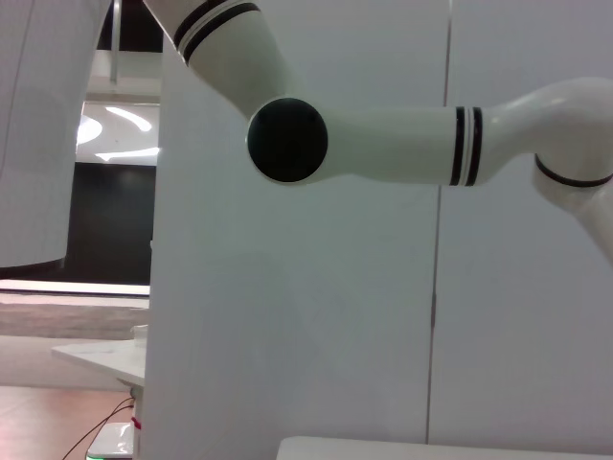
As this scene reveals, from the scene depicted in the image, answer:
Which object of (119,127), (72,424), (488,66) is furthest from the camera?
(119,127)

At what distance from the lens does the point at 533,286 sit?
75.2 centimetres

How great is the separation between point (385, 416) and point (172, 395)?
28.0 cm

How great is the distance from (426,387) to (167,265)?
1.231 feet

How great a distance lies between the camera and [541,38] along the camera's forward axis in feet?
2.442

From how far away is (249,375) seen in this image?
76.5 centimetres

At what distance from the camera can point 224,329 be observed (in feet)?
2.511

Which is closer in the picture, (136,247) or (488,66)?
(488,66)

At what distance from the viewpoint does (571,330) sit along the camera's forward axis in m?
0.751

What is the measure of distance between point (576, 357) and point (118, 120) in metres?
3.146

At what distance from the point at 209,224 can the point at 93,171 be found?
3166 mm

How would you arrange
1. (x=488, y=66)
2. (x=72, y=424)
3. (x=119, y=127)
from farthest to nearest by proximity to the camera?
(x=119, y=127)
(x=72, y=424)
(x=488, y=66)

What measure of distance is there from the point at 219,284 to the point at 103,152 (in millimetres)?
2940

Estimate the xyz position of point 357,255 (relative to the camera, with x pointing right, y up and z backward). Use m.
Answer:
(0.059, -0.032, -0.759)

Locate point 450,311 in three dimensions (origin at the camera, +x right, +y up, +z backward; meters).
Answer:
(0.179, -0.105, -0.755)

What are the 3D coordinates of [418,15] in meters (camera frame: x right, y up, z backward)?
(0.134, 0.276, -0.748)

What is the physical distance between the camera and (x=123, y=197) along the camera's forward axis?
3.649 m

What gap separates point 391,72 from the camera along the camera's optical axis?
2.461ft

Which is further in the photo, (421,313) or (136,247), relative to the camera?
(136,247)

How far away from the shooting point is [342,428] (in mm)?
762

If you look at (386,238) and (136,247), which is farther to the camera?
(136,247)

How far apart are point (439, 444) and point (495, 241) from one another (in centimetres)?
27.3

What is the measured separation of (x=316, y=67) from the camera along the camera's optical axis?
2.470 feet
